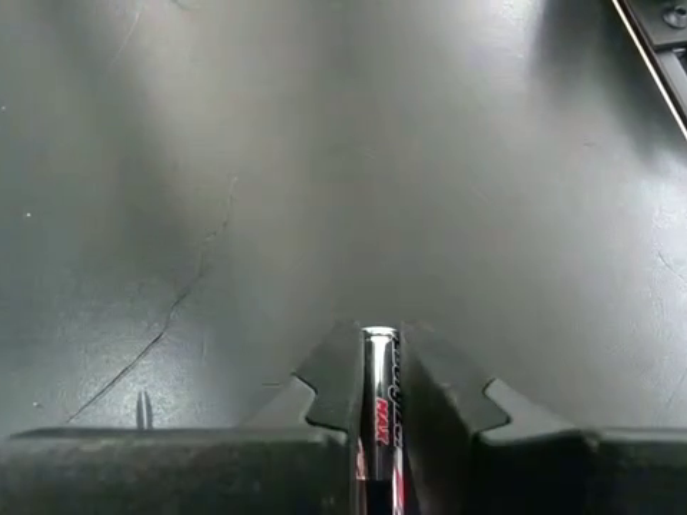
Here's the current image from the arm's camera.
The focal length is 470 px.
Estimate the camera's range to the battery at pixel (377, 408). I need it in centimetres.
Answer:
Estimated at 9.9 centimetres.
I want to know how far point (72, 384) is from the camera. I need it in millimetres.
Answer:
Its depth is about 125 millimetres.
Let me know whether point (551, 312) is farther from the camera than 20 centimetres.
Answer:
No.
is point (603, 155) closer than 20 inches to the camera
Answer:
Yes.
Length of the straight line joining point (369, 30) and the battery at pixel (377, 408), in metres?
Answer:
It comes to 0.129 metres.
